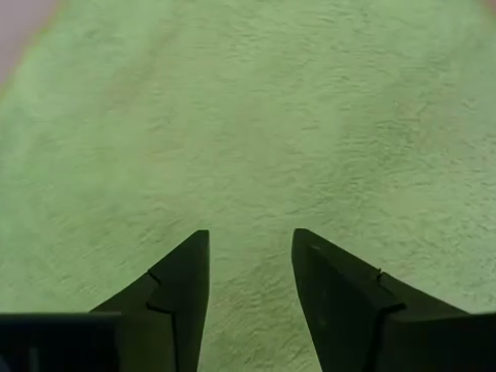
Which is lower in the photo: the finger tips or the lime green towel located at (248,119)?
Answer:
the finger tips
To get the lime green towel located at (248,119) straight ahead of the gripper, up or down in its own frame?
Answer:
up
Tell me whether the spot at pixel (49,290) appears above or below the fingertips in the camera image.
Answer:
below
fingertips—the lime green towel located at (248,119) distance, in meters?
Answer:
approx 0.061 m
